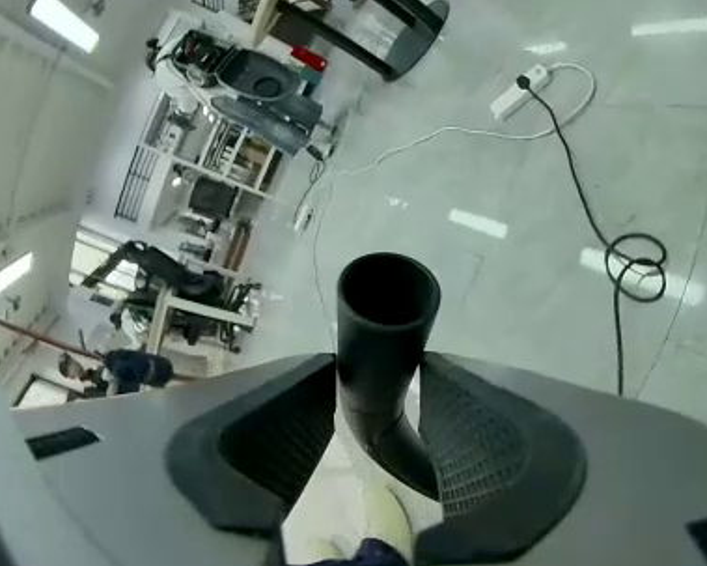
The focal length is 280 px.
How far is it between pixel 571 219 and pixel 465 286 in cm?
29.5

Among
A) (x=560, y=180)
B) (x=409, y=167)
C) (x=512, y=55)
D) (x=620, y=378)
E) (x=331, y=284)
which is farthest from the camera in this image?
(x=331, y=284)

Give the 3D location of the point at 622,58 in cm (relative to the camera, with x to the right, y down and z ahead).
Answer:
(59.6, -45.7, 33.4)

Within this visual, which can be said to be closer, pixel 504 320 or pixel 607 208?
pixel 607 208

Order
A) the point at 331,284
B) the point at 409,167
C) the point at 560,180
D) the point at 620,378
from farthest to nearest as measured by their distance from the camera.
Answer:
the point at 331,284 > the point at 409,167 > the point at 560,180 > the point at 620,378

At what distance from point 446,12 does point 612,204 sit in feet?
4.427

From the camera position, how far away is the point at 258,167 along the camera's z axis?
3932 millimetres

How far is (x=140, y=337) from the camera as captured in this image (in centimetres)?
261.9

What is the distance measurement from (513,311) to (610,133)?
426 mm

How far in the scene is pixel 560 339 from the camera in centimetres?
45.7

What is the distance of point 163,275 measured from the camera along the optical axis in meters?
2.164

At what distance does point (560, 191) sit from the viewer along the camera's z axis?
0.484 metres

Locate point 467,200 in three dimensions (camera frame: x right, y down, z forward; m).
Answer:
(0.313, -0.218, 0.714)

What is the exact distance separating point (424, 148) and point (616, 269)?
29.93 inches

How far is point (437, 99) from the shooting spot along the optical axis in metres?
0.910

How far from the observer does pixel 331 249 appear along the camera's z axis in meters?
1.461

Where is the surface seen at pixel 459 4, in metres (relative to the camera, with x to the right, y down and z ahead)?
(0.501, -1.307, 0.882)

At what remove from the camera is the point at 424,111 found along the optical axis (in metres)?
0.976

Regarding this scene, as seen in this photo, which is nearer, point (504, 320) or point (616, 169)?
point (616, 169)

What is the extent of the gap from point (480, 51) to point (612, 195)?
765 millimetres

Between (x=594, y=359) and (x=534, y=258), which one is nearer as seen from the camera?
(x=594, y=359)

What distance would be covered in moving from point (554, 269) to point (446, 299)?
288mm

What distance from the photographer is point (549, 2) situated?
47.8cm
